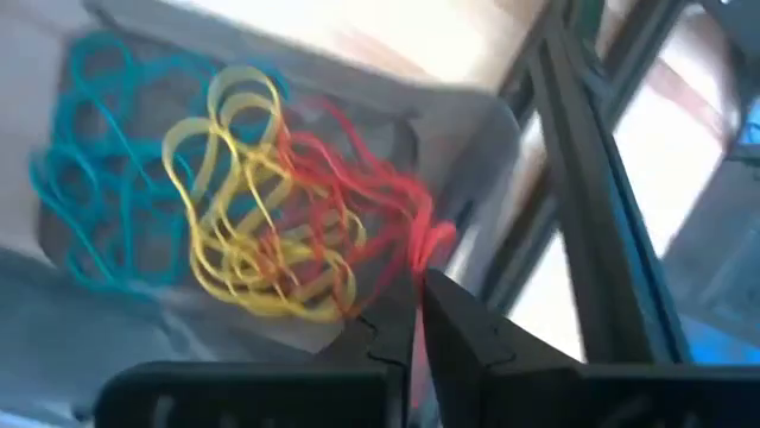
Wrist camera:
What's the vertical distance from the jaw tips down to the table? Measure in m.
I'd estimate 0.122 metres.
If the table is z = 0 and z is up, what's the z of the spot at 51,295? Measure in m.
Its height is 0.000 metres.
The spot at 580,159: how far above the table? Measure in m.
Its height is 0.090 metres.
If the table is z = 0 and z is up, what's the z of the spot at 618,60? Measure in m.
It's 0.017 metres up.
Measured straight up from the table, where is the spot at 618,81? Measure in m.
Its height is 0.019 metres.
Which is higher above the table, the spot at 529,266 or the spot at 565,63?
The spot at 565,63 is higher.
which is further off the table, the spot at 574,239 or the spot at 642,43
The spot at 574,239 is higher.
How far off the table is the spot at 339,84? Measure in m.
It's 0.000 metres up.
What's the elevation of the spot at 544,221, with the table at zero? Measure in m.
It's 0.015 metres up.
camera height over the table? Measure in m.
It's 0.218 metres up.
